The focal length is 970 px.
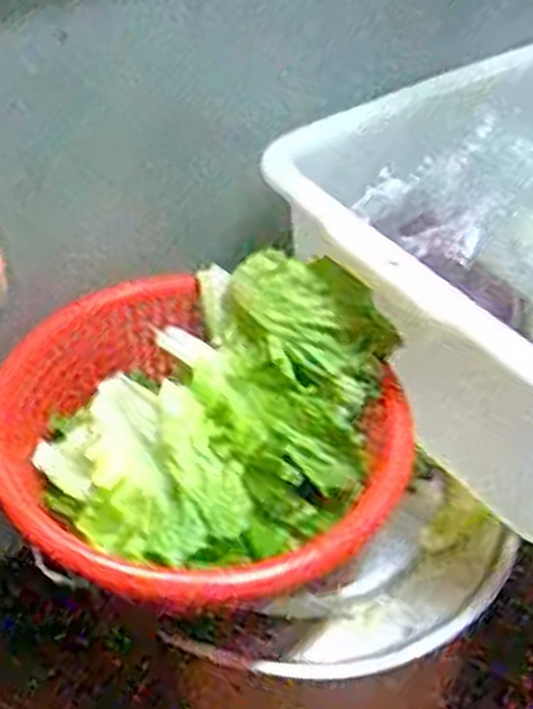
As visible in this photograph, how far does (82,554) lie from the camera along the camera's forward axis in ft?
2.03

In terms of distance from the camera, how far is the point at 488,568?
72.8 cm

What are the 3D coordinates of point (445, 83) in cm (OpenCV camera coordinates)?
(15.3, -23.3, 83.4)

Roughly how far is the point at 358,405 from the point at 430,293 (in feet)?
0.36

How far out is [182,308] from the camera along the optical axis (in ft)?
2.58

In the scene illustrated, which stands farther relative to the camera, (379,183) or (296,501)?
(379,183)

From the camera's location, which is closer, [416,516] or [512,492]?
[416,516]

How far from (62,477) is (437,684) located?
0.39 metres

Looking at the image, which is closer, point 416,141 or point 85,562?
point 85,562

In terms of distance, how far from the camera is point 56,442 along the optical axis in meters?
0.74

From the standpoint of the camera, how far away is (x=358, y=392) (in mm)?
707

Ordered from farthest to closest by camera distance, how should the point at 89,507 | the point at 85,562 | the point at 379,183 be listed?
the point at 379,183
the point at 89,507
the point at 85,562

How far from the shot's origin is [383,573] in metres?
0.74

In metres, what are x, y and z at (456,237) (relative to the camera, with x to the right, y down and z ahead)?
(0.140, -0.089, 0.740)

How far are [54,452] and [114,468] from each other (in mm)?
53

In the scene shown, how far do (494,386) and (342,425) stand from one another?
0.19 meters

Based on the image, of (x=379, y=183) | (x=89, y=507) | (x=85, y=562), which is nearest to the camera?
(x=85, y=562)

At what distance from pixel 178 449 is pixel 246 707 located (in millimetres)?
310

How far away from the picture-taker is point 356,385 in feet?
2.32

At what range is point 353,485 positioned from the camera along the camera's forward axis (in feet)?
2.25

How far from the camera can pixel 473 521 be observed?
74.9cm

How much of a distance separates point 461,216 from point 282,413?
0.20 metres

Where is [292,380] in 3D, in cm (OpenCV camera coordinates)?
(1.7, 1.7, 72.4)
